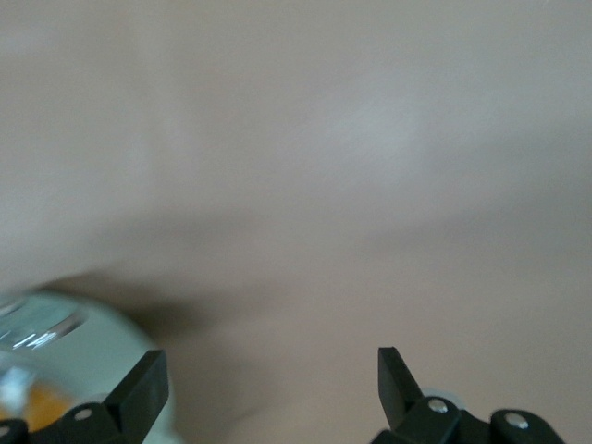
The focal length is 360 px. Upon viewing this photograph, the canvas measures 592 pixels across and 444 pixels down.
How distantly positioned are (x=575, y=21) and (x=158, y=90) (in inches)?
18.34

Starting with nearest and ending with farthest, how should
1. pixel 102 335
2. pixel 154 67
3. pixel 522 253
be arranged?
pixel 102 335 < pixel 154 67 < pixel 522 253

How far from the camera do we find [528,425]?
0.092m

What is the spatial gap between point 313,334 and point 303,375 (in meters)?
0.050

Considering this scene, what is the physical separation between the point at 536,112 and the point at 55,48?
521mm

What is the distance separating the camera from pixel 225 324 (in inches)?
15.69

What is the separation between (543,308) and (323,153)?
329mm

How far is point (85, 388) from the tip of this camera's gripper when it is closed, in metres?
0.204

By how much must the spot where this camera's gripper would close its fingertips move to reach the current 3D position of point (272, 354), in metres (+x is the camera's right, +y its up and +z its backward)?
(-0.019, -0.090, -0.244)

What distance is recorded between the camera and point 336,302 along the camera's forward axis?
1.339ft

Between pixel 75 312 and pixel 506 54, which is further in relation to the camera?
pixel 506 54

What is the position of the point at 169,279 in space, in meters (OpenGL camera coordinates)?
(-0.139, -0.061, -0.387)

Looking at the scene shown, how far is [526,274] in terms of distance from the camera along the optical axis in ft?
1.397

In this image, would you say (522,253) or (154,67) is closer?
(154,67)

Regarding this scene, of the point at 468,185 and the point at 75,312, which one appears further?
the point at 468,185

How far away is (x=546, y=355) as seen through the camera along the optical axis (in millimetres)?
440

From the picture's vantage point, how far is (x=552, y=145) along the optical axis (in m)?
0.413

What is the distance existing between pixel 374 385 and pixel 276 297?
15.9 centimetres

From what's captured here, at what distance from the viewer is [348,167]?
0.394m

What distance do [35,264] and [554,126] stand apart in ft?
1.950

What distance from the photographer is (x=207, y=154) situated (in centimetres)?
37.8

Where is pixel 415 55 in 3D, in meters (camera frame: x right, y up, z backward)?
(0.128, 0.184, -0.388)

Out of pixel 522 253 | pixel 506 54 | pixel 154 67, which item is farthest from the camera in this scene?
pixel 522 253

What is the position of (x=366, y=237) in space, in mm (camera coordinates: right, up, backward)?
(77, -16, -404)

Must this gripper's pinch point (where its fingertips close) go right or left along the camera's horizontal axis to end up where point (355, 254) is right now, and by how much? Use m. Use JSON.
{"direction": "right", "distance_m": 0.076}

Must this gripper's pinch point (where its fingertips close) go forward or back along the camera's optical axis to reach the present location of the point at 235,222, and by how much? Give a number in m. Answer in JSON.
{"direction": "forward", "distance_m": 0.224}

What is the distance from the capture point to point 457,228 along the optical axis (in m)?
0.412
